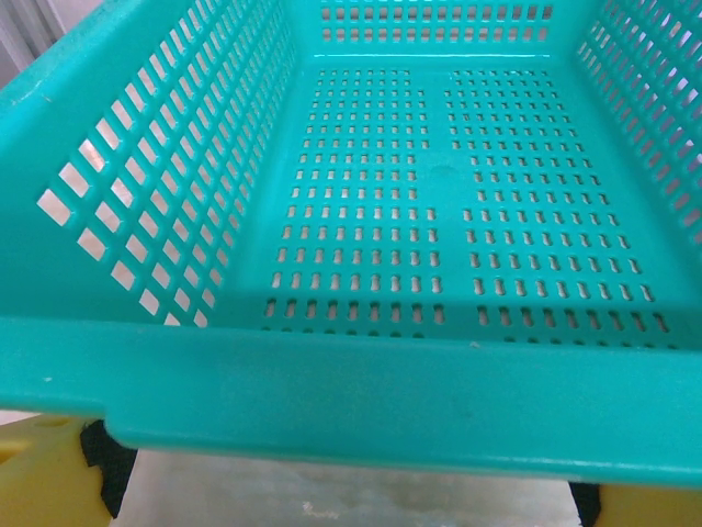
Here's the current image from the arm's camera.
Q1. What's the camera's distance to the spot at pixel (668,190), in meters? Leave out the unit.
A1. 0.199

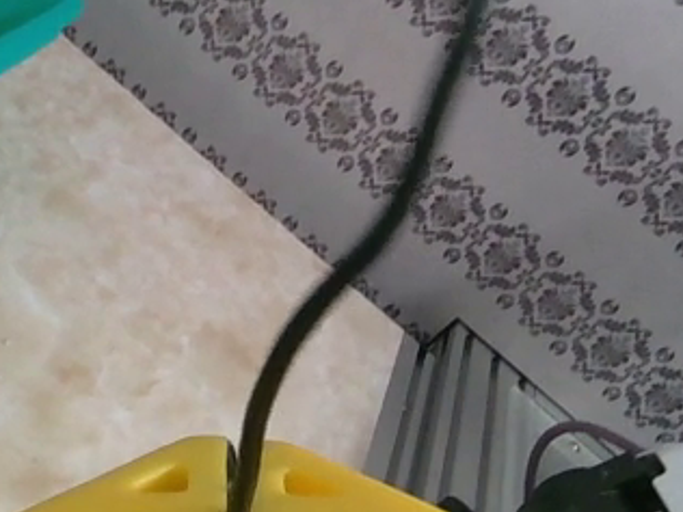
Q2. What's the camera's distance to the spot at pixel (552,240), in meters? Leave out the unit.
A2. 0.719

